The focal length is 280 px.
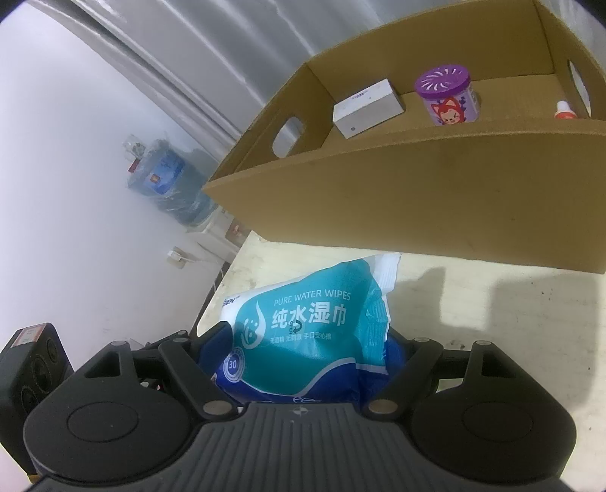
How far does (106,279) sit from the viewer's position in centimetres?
106.7

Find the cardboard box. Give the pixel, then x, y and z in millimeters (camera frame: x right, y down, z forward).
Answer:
[417, 197], at (68, -37, 161)

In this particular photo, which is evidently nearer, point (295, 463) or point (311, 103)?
point (295, 463)

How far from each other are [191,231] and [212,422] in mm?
1314

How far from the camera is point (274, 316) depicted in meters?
0.121

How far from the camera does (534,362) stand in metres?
0.126

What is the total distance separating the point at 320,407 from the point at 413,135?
12.2 cm

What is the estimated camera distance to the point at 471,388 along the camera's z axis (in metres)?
0.057

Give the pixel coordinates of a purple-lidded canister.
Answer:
[449,98]

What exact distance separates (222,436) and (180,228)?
4.506 feet

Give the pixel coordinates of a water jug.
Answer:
(163, 174)

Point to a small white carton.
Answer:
(367,108)

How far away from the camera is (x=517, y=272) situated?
162 millimetres

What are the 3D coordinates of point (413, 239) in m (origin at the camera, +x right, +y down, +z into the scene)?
(0.085, -0.015, 0.211)

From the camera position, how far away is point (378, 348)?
0.360 ft

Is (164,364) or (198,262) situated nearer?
(164,364)

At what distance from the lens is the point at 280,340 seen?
0.114 meters

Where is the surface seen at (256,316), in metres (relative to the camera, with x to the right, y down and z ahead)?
(-0.021, 0.026, 0.127)

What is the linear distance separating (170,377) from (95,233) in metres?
1.276

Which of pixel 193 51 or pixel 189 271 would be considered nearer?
pixel 193 51

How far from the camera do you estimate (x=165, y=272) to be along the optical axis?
1265mm
